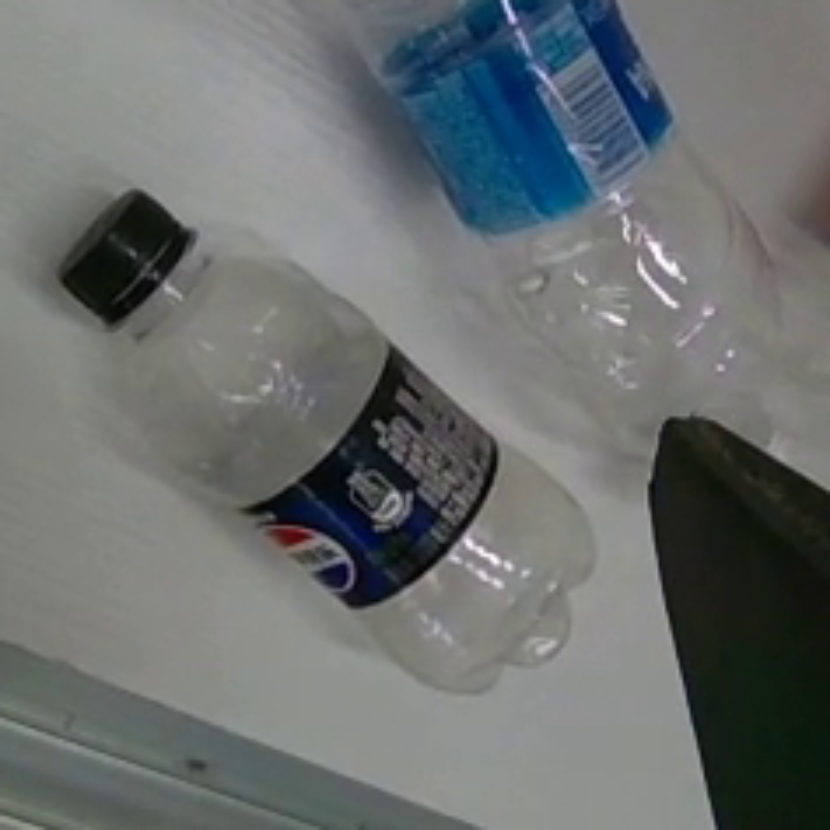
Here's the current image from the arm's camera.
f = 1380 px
> The bottle near x=264, y=390 or the black cap near x=134, y=243, which is larger in reality?
the bottle
> Someone wants to drag the black cap near x=134, y=243 to the bottle near x=264, y=390. Do they drag it right or left in the picture?
right
> In the photo, compared with the black cap near x=134, y=243, is the bottle near x=264, y=390 down or up?
down
